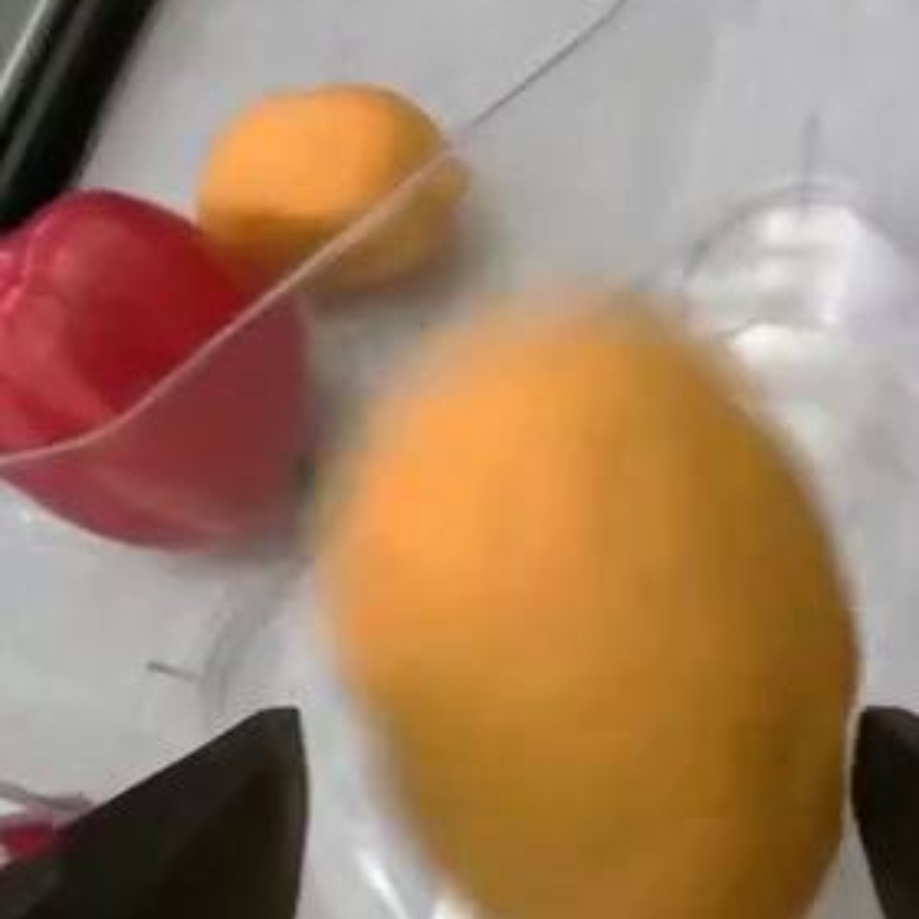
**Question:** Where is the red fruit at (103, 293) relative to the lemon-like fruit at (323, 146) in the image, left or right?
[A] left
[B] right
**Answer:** [A]

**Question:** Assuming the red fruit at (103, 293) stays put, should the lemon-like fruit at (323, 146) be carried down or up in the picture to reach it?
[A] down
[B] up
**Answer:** [A]

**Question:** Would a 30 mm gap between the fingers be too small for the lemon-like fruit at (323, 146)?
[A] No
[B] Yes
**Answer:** [B]

